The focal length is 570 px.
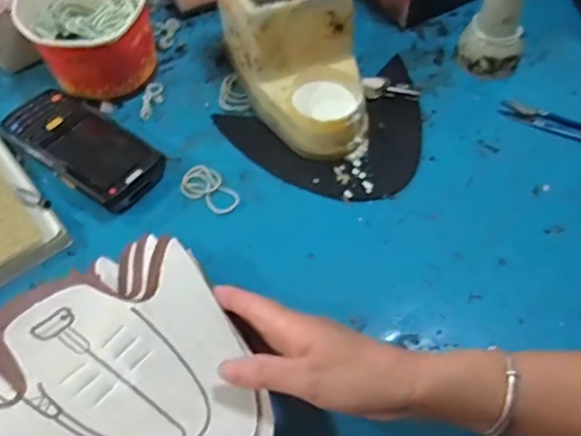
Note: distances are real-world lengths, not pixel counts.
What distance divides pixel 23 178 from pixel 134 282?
0.555ft

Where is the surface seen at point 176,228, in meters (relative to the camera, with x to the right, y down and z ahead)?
(-0.096, 0.009, 0.495)

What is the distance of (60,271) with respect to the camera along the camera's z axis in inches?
18.78

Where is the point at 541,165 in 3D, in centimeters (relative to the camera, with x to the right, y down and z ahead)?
(24.4, -5.1, 52.9)

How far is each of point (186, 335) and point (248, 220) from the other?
0.434ft

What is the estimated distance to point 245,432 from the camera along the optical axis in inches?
14.16

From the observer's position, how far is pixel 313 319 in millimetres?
364

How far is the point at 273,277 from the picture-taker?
468 mm

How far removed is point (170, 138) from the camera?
0.558m

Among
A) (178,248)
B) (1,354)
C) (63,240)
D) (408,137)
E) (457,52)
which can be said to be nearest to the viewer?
(1,354)

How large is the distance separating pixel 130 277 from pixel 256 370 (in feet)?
0.458

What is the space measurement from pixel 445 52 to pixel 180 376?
1.481 feet

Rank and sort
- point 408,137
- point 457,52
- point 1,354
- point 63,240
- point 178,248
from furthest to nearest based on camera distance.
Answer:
point 457,52 > point 408,137 > point 63,240 > point 178,248 > point 1,354

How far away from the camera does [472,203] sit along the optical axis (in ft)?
1.655

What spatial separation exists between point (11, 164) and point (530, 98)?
504 mm

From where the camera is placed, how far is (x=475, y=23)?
566 millimetres

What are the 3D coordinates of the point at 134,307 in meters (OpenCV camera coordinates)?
(-0.106, 0.062, 0.403)

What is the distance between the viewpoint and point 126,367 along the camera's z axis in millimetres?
378

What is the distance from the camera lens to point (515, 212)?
50.0cm

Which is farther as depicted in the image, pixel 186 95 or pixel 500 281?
pixel 186 95

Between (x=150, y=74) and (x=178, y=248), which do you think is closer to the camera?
(x=178, y=248)

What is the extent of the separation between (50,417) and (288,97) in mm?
318
